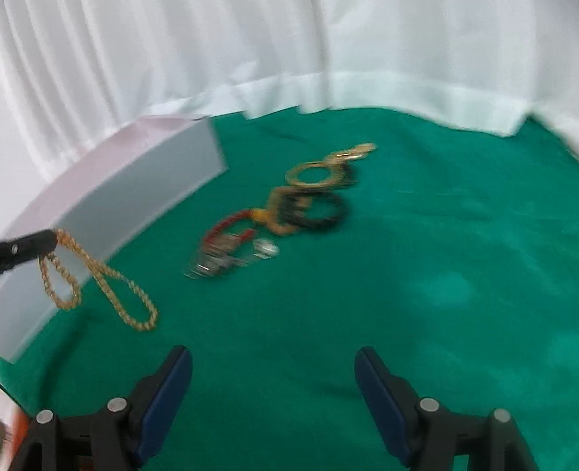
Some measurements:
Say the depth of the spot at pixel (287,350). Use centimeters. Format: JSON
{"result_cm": 19.5}
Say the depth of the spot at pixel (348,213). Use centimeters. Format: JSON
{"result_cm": 30.2}
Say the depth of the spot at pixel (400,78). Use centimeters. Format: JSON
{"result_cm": 48.0}
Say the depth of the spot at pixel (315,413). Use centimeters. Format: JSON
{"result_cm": 15.6}
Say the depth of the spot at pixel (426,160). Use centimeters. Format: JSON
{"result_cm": 34.7}
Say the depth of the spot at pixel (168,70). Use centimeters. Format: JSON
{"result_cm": 59.3}
